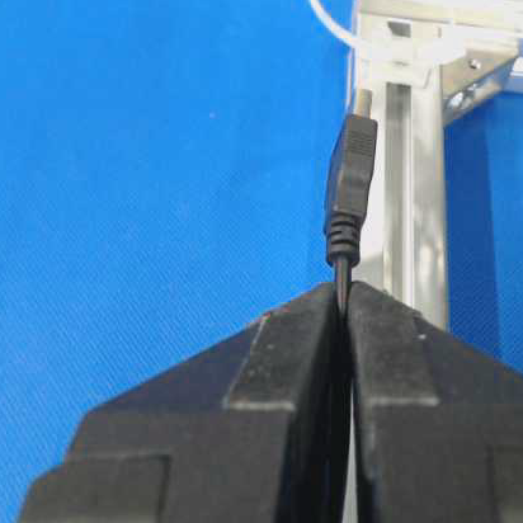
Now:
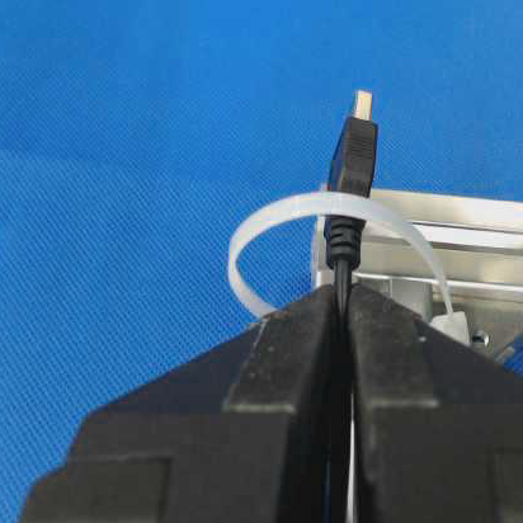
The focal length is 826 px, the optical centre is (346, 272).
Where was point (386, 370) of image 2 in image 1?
on the gripper
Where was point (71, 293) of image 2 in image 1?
[175, 46]
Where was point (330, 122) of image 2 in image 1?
out of view
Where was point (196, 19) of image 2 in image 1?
out of view
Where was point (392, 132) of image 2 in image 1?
out of view
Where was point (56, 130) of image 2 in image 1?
out of view
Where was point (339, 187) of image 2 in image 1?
moved
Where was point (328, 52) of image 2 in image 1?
out of view
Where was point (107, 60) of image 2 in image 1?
out of view
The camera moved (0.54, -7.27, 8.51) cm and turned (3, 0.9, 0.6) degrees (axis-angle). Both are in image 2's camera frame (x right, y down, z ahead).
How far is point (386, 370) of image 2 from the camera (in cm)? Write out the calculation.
Match in image 1: it moves with the camera, so can't triangulate
Estimated depth ≈ 10.7 cm
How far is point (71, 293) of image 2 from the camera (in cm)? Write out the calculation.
Match in image 1: (175, 46)
Lens distortion: small
Without the rotation = (175, 46) rotated by (-3, -0.9, -0.6) degrees = (162, 93)
Shift in y = 93 − 293 = -200 px
Pixels from centre = 93 − 272 = -179 px
Depth = (focal length × move down − pixels from centre × move ahead) ÷ shift = (826 × (-7.27) − (-179) × 8.51) ÷ (-200) = (-6005.02 − (-1523.29)) ÷ (-200) = -4481.73 ÷ (-200) = 22.4 cm
